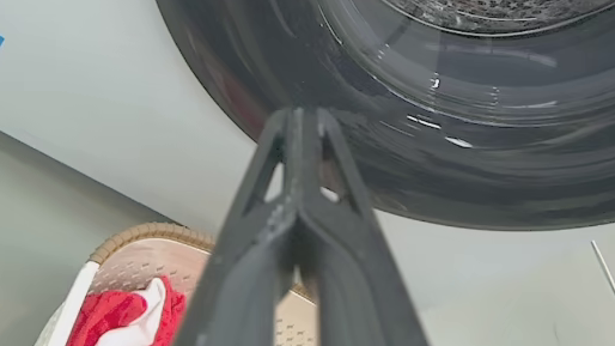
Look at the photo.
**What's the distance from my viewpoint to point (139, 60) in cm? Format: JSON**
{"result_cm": 45.0}

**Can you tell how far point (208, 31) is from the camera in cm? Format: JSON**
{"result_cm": 39.4}

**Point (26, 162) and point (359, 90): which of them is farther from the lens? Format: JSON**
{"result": "point (26, 162)"}

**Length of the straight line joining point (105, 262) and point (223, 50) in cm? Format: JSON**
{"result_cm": 17.2}

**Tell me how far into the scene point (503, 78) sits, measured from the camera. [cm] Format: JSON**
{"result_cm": 45.0}

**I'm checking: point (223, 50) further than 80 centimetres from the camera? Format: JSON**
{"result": false}

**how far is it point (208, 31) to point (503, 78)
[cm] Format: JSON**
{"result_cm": 22.7}

